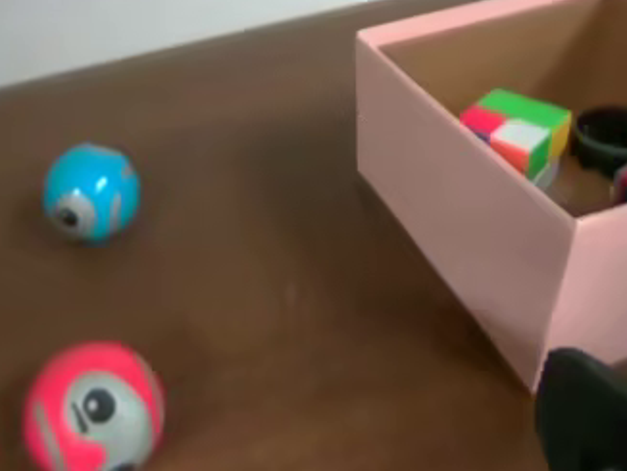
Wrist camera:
Prompt: If a cloth is pulled across the picture starting from the right edge, which gets covered first: the blue ball or the cube at (520, 123)?
A. the cube
B. the blue ball
Response: A

Prompt: Moving rightward in the image from the blue ball, is the gripper heading toward or away from the cube at (520, 123)?
A. toward
B. away from
Response: A

